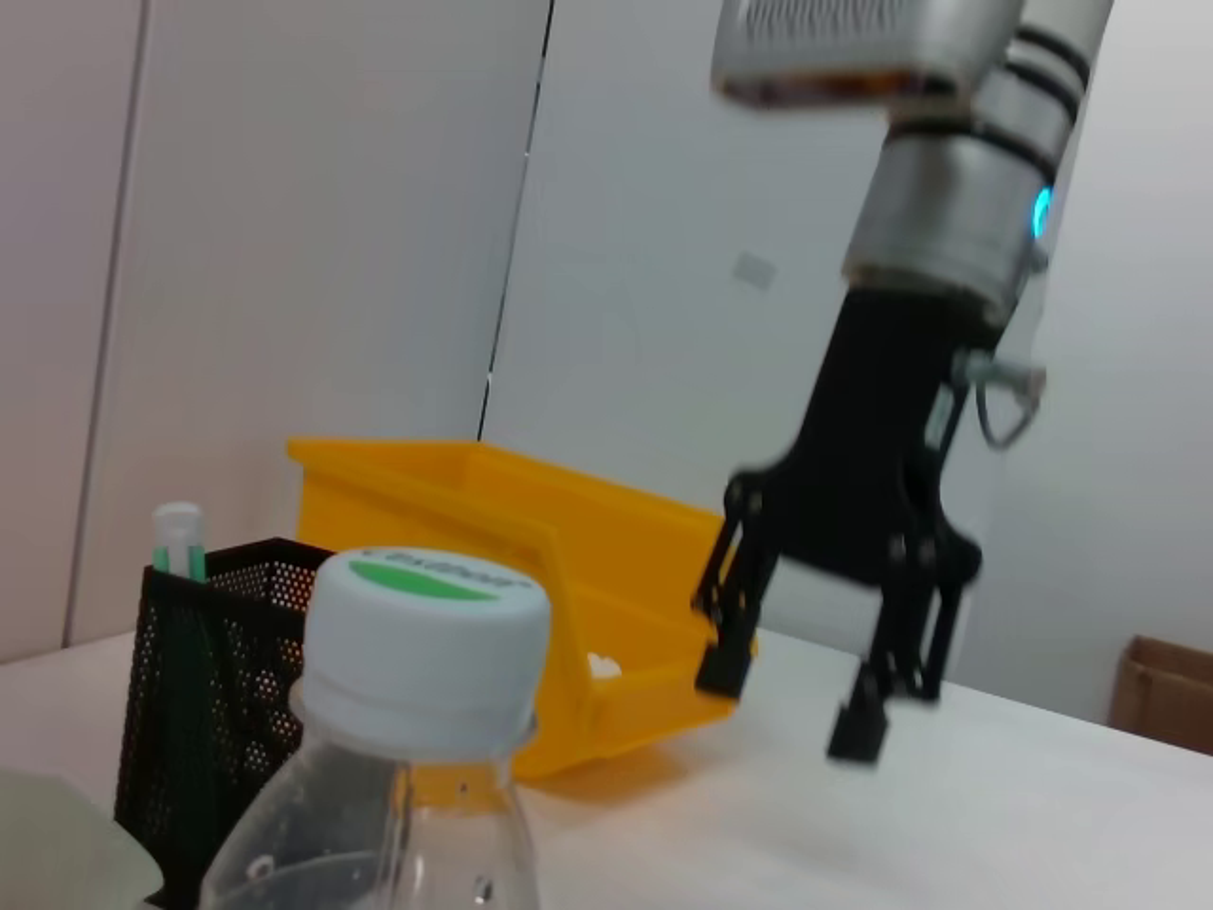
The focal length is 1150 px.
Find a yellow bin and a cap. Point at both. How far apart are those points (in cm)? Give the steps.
Yellow bin: pixel (616, 554), depth ≈ 64.2 cm
Cap: pixel (423, 639), depth ≈ 13.2 cm
Difference in the image plane ≈ 4.5 cm
Depth difference = 64.2 - 13.2 = 51.0 cm
Distance = √(difference in the image plane² + depth difference²) = √(4.5² + 51.0²) = 51.2 cm
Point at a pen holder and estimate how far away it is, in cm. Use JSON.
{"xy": [217, 662], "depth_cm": 36.5}
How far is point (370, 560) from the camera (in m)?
0.146
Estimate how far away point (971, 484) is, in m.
0.859
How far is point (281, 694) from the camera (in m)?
0.358
